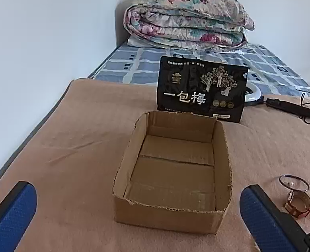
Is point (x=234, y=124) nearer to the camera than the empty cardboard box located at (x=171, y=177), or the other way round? empty cardboard box located at (x=171, y=177)
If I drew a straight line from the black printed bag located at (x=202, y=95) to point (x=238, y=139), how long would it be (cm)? 15.3
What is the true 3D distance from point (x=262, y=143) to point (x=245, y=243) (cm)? 29.6
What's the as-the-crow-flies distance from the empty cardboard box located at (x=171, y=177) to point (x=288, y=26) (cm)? 182.2
